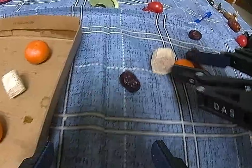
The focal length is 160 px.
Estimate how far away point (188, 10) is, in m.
0.314
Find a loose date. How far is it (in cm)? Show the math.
Position in the image: (129, 80)
Edges: (121, 73), (138, 90)
Size in the image = √((138 - 121)² + (90 - 73)²) = 24 px
Real size ≈ 2.8 cm
Distance = focal length × real size / size in the image = 160 × 2.8 / 24 = 18.7 cm
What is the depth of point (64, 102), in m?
0.179
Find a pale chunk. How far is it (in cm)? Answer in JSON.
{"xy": [161, 61], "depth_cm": 19.1}
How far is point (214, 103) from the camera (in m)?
0.107
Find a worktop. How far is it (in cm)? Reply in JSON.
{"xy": [116, 119], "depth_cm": 17.1}
